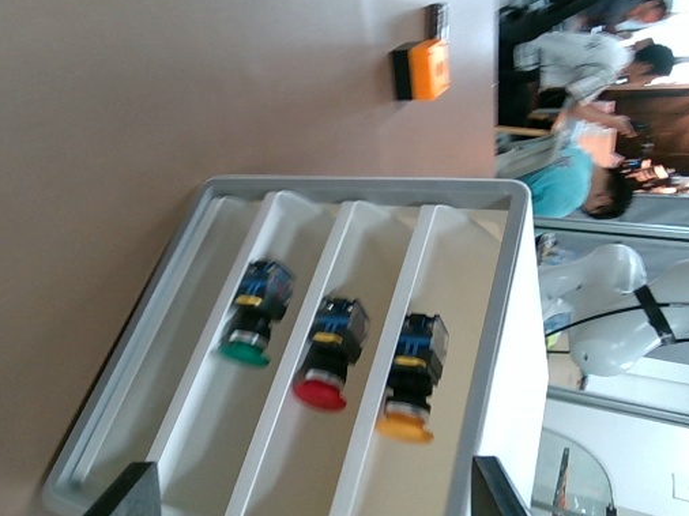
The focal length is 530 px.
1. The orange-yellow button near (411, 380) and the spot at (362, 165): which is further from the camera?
The spot at (362, 165).
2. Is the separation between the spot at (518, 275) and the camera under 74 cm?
Yes.
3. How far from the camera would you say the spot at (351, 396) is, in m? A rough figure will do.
0.35 m.
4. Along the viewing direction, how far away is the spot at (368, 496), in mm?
303 mm.
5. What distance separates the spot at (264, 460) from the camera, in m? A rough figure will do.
0.33 m.
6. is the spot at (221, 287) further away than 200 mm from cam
Yes.
